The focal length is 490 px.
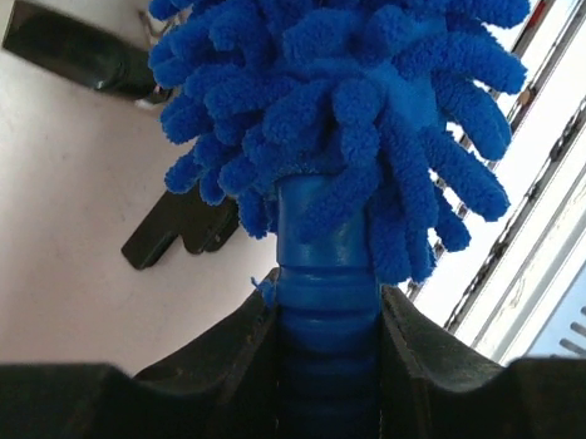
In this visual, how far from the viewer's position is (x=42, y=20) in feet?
0.750

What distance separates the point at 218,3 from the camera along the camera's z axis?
11.3 cm

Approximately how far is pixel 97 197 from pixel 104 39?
0.104 m

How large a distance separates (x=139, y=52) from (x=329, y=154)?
0.535ft

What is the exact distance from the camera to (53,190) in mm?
298

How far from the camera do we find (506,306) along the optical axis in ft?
0.883

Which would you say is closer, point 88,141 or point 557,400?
point 557,400

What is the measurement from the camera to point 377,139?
9.8cm

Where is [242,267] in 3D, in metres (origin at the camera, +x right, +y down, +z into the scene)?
(-0.028, 0.028, 0.288)

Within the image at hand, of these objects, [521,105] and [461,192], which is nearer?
[461,192]

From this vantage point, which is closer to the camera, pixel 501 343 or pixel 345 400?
pixel 345 400

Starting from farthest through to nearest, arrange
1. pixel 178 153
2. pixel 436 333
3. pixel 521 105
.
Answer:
pixel 178 153, pixel 521 105, pixel 436 333

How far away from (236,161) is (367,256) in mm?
37

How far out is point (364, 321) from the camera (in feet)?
0.366

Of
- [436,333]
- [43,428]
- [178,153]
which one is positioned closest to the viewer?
[43,428]

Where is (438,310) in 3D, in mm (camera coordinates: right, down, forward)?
(83, 52, 275)

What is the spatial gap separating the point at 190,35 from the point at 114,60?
0.417 feet

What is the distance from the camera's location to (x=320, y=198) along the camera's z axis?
106 millimetres

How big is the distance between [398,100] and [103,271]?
24.8 centimetres

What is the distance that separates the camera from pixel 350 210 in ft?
0.342

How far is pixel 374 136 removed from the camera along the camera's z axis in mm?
97

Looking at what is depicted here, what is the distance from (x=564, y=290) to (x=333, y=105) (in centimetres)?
22.8

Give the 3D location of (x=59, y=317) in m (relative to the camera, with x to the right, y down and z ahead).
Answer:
(-0.141, 0.060, 0.310)
